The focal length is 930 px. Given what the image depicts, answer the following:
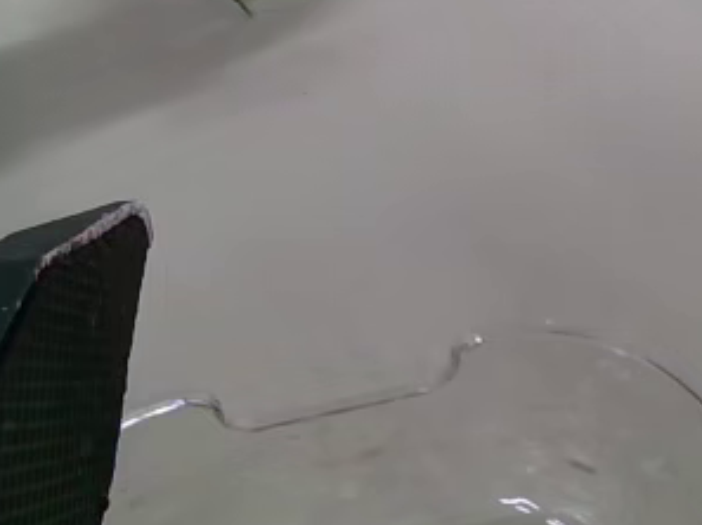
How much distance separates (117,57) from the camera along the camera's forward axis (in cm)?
37.5

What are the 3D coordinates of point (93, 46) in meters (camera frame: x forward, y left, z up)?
(0.380, 0.106, 0.089)

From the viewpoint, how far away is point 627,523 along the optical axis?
24.7 centimetres

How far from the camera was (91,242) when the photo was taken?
0.087 m

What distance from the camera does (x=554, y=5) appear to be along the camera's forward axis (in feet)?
1.262

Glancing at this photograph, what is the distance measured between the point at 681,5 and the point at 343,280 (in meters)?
0.197

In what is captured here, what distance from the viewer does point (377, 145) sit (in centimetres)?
33.9

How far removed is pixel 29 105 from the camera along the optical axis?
0.360 metres

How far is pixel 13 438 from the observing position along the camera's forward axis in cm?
6.8

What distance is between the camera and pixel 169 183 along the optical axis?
0.332 m

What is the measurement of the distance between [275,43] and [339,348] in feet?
0.488

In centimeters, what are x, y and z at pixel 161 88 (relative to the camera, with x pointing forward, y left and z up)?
(36.3, 7.4, 6.8)

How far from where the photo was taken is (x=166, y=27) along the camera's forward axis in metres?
0.386

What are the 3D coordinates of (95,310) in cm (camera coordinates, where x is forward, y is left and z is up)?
(8.7, 2.3, -0.4)
